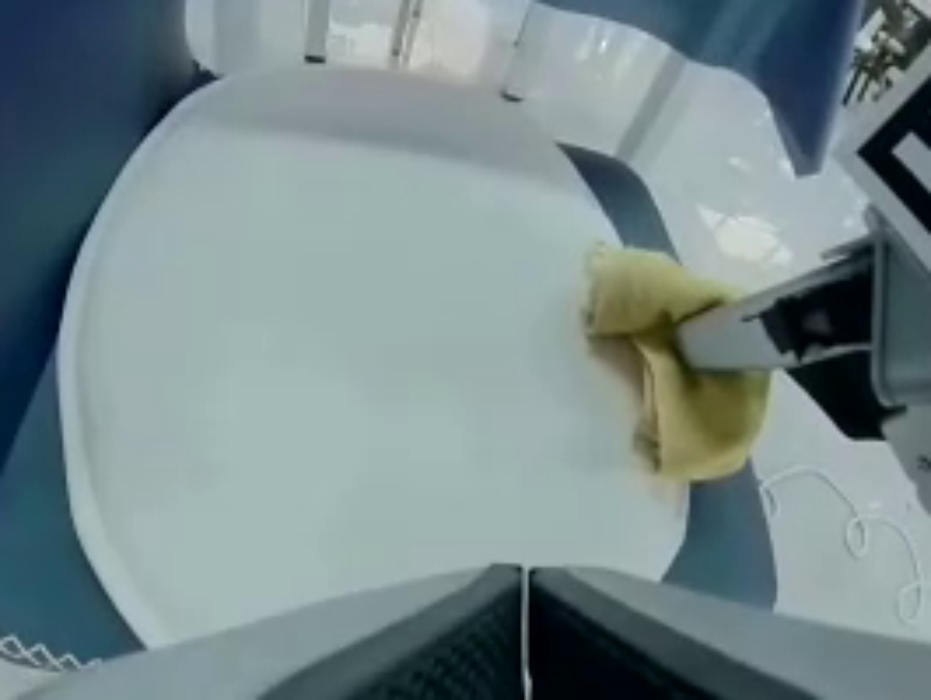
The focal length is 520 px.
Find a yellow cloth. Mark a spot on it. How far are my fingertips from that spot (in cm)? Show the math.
Where the fingertips would meet: pixel (558, 558), depth ≈ 11.0 cm
Yellow cloth: pixel (698, 418), depth ≈ 25.1 cm
Forward = object depth - fingertip depth = 25.1 - 11.0 = 14.1 cm
Right of the fingertips ≈ 7.9 cm
Down from the fingertips ≈ -0.3 cm
Total distance = √(forward² + right² + down²) = √(14.1² + 7.9² + (-0.3)²) = 16.2 cm
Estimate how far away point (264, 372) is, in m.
0.212
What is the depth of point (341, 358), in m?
0.229
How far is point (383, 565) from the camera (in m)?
0.184
